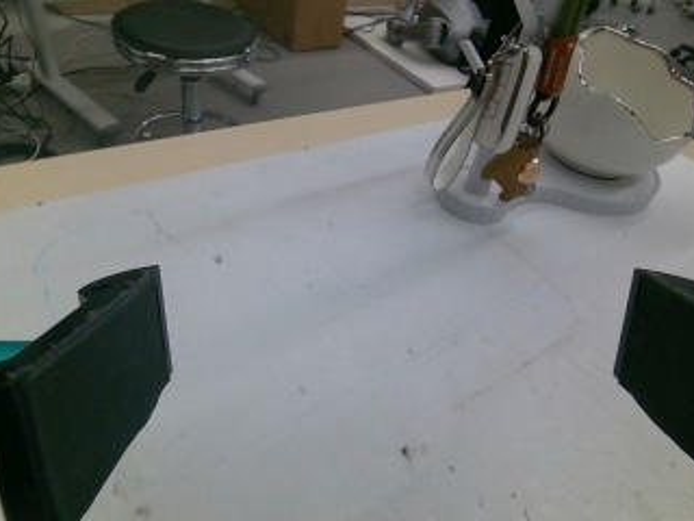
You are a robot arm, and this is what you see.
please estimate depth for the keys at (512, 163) 13.1 inches
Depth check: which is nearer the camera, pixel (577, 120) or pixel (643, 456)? Pixel (643, 456)
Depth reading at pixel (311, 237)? 12.5 inches
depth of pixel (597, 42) 15.3 inches
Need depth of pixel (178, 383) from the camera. 8.9 inches
